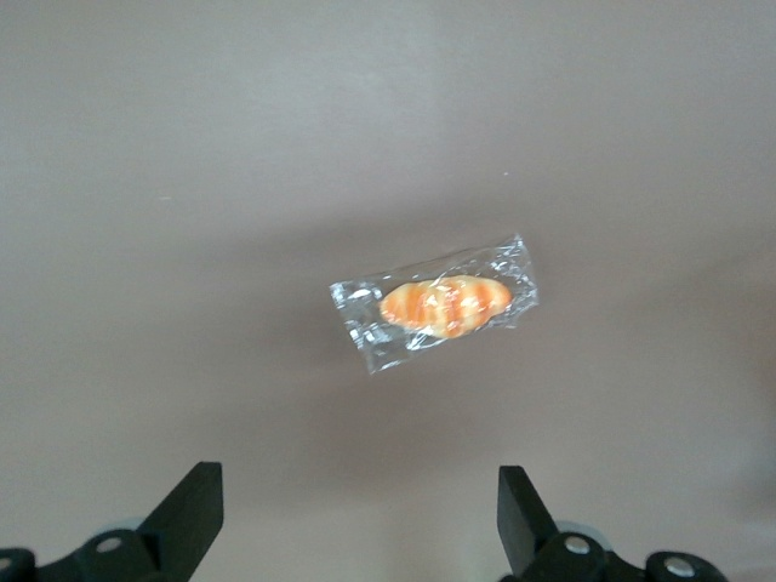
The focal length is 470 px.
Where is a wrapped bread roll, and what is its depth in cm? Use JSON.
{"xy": [438, 304], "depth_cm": 48.8}
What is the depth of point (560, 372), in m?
0.547
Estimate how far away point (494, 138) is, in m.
0.463
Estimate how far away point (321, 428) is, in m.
0.547
